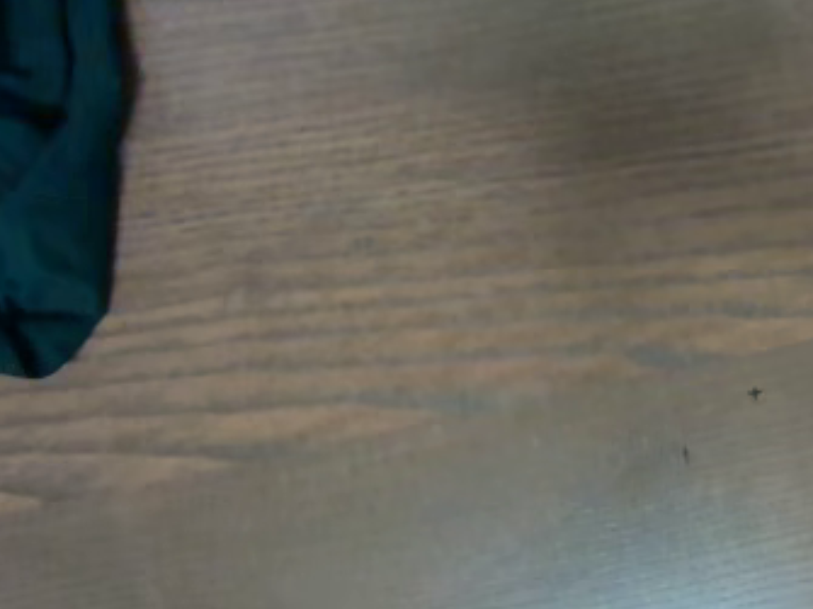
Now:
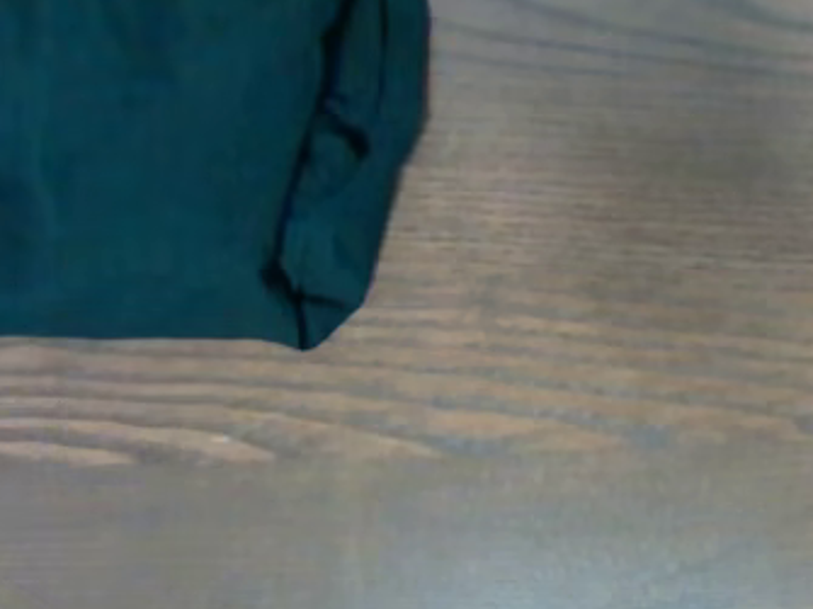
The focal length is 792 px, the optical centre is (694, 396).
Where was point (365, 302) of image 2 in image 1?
[110, 308]
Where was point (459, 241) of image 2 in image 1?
[206, 218]
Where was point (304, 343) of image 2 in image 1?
[36, 370]
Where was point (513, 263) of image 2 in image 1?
[272, 232]
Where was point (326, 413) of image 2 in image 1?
[91, 443]
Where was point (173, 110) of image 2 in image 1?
out of view
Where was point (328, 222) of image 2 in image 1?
[22, 224]
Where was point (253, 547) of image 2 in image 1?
[38, 606]
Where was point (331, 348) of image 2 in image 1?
[79, 368]
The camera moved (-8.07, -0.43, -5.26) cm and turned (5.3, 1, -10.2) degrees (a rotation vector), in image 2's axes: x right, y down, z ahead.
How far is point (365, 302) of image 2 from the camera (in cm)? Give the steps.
Match in image 1: (110, 308)
Lens distortion: too large to triangulate
Estimated depth ≈ 37.1 cm
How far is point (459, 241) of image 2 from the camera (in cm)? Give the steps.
Match in image 1: (206, 218)
Lens distortion: small
Corrected for the turn = (206, 218) rotated by (-5.3, -1, 10.2) degrees = (230, 208)
Parallax in x = 230 − 459 = -229 px
Pixels from centre = 230 − 694 = -464 px
Depth = (focal length × move right − pixels from centre × move ahead) / parallax = (792 × (-8.07) − (-464) × (-5.26)) / (-229) = (-6391.44 − 2440.64) / (-229) = -8832.08 / (-229) = 38.6 cm
